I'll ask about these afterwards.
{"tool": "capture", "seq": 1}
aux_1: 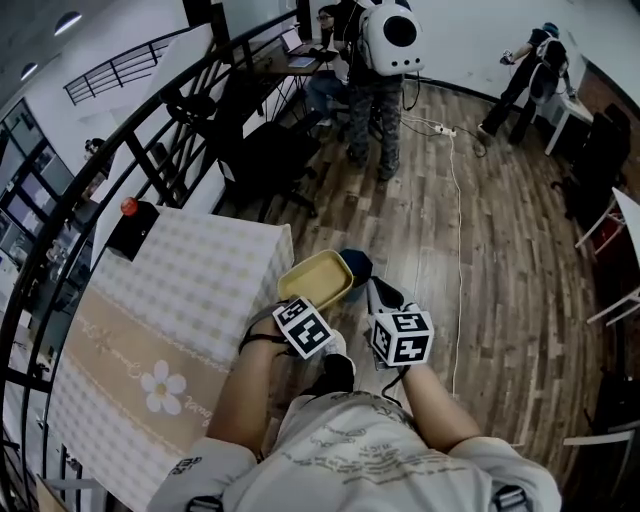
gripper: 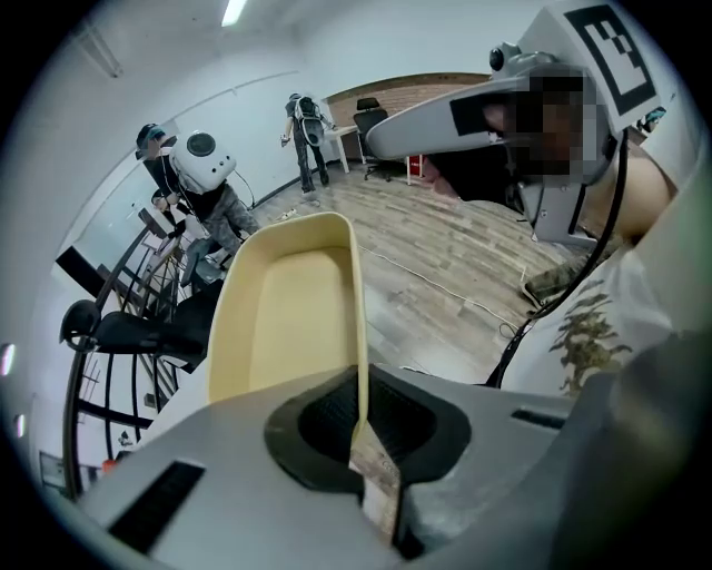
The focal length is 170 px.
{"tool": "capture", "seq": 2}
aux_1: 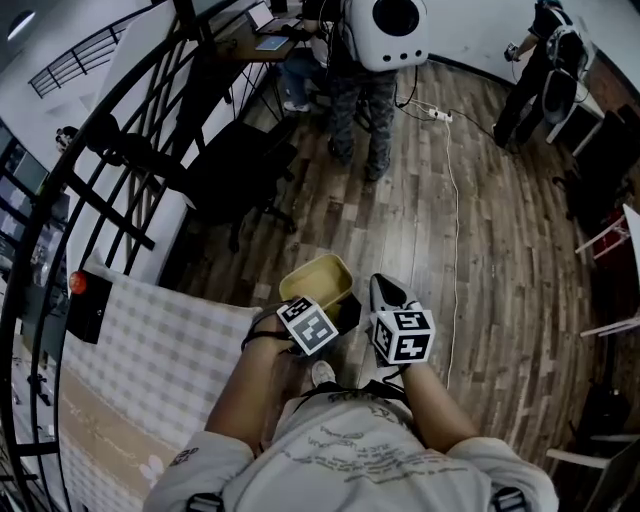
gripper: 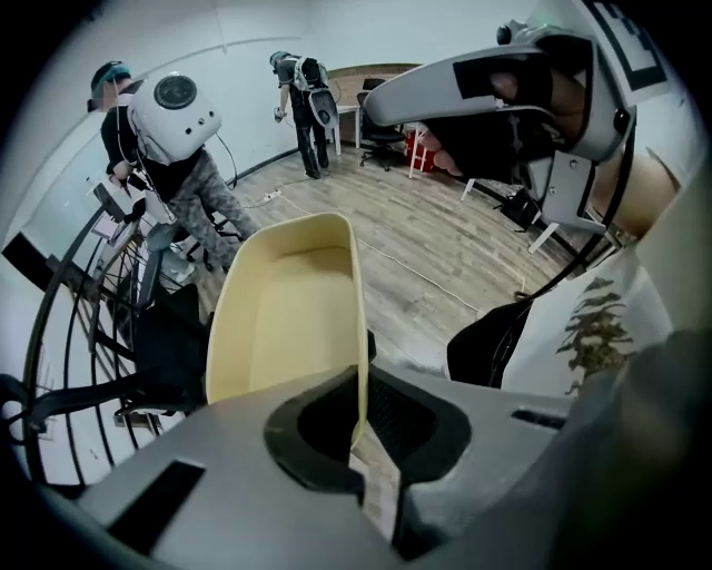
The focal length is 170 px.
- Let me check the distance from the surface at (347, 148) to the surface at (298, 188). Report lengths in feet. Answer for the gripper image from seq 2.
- 5.3 ft
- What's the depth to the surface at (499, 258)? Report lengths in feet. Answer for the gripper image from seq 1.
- 3.9 ft
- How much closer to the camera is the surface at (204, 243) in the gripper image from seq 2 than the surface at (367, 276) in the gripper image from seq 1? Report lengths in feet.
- 1.7 ft
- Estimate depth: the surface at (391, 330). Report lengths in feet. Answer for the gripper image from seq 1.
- 3.5 ft
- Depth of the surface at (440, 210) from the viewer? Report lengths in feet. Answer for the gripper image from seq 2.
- 5.3 ft
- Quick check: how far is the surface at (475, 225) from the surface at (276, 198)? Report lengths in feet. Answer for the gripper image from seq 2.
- 7.5 ft
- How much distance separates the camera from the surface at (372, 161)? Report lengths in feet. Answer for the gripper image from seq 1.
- 9.8 ft
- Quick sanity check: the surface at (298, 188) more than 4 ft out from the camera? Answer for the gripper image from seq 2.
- yes
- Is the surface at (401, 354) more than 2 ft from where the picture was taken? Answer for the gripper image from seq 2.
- yes
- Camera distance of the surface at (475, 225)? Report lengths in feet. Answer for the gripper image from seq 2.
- 5.0 ft
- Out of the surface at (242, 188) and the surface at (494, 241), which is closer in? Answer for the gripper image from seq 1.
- the surface at (494, 241)
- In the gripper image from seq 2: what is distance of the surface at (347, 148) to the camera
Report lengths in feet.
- 8.8 ft
